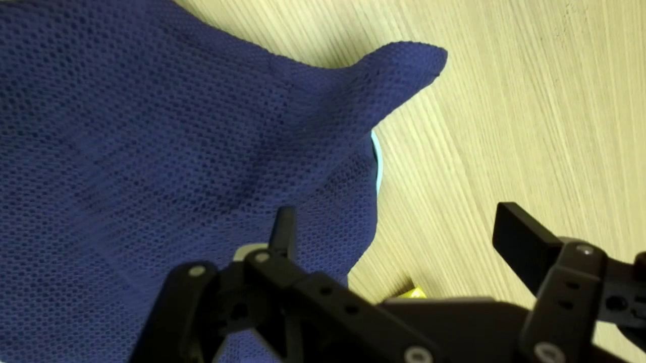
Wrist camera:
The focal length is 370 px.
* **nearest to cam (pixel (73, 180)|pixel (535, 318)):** pixel (535, 318)
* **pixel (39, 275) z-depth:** 281 mm
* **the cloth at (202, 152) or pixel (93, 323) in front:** the cloth at (202, 152)
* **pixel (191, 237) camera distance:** 262 mm
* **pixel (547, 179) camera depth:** 371 mm
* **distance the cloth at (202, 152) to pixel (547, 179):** 331 mm
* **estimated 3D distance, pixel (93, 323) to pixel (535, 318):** 338 mm
